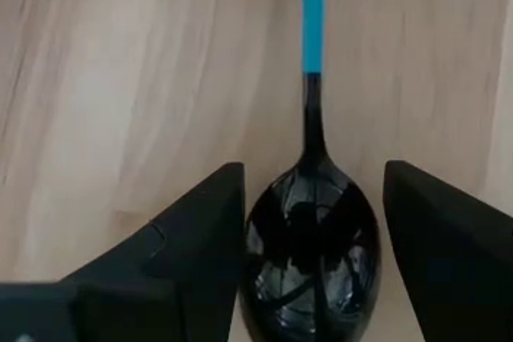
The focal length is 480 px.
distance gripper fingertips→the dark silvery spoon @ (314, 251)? Distance is 1.4 centimeters.
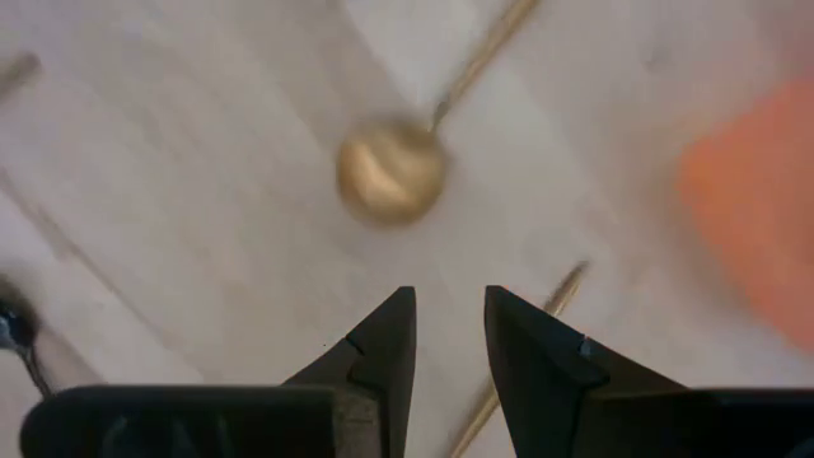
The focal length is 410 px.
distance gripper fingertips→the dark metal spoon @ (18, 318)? Distance is 25.7 centimeters.
